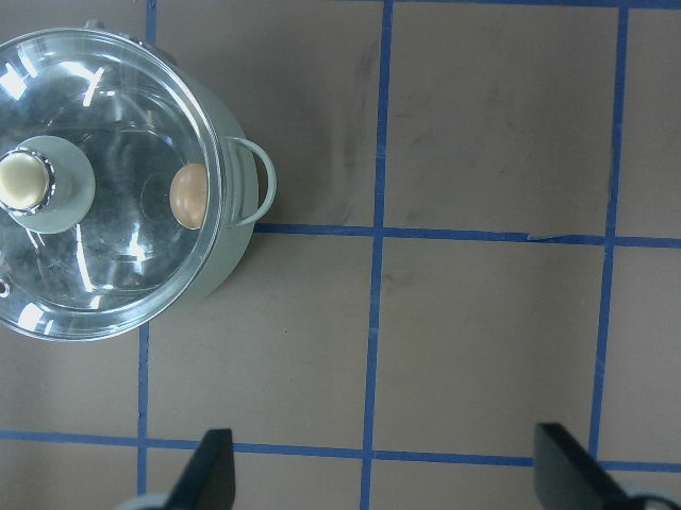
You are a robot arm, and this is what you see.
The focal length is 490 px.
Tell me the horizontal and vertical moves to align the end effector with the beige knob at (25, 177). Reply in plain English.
The move is 215 mm to the left and 93 mm up.
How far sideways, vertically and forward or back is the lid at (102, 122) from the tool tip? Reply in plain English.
That's 235 mm to the left, 153 mm up and 308 mm forward.
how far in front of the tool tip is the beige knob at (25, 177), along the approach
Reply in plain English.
161 mm from the fingertips.
